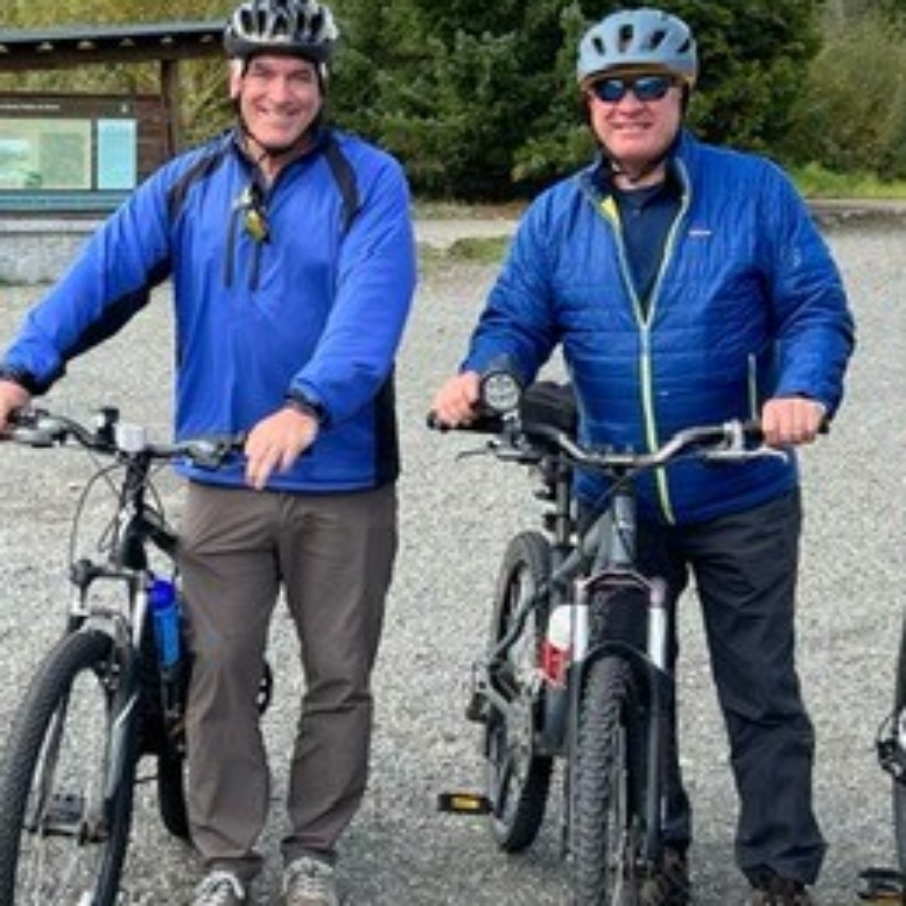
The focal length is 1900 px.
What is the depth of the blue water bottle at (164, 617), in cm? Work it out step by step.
Edges: (161, 575), (168, 669)
True span ≈ 20.1 cm
Apparent span = √((168 − 161)² + (669 − 575)²) = 94 px
Distance = focal length × true span / apparent span = 1900 × 20.1 / 94 = 406.3 cm
